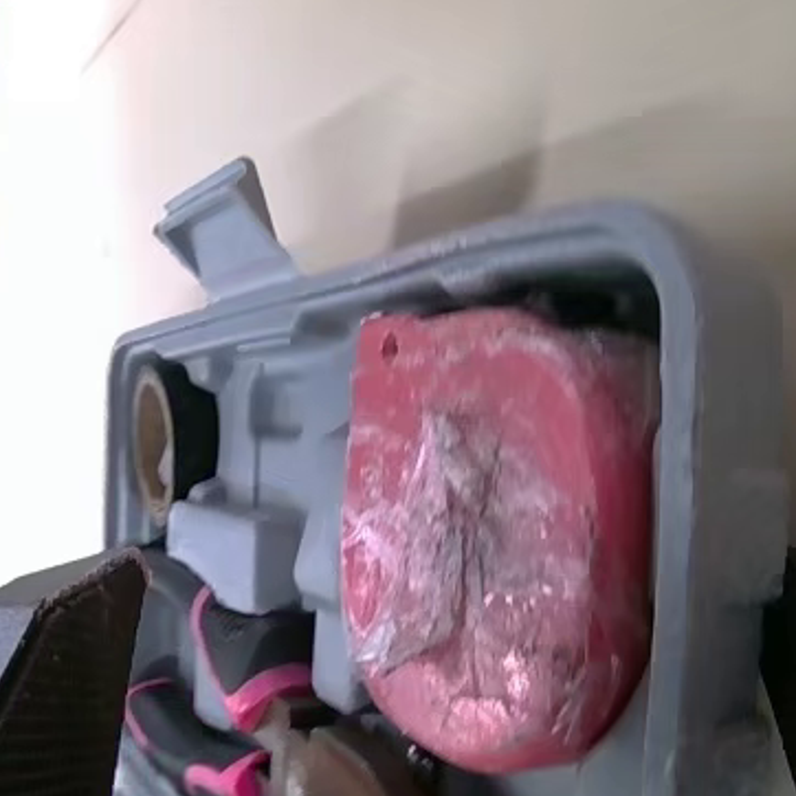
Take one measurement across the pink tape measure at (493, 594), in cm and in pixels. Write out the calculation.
Real span ≈ 4.9 cm
Edge pixels: (488, 772), (503, 309)
Apparent span = √((503 - 488)² + (772 - 309)²) = 463 px
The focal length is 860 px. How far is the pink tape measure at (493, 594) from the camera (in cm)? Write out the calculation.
Depth = focal length × real span / apparent span = 860 × 4.9 / 463 = 9.1 cm
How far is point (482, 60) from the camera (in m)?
0.139
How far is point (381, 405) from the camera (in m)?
0.104
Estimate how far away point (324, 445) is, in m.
0.149
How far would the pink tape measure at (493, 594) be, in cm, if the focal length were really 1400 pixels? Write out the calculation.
Depth = focal length × real span / apparent span = 1400 × 4.9 / 463 = 14.8 cm
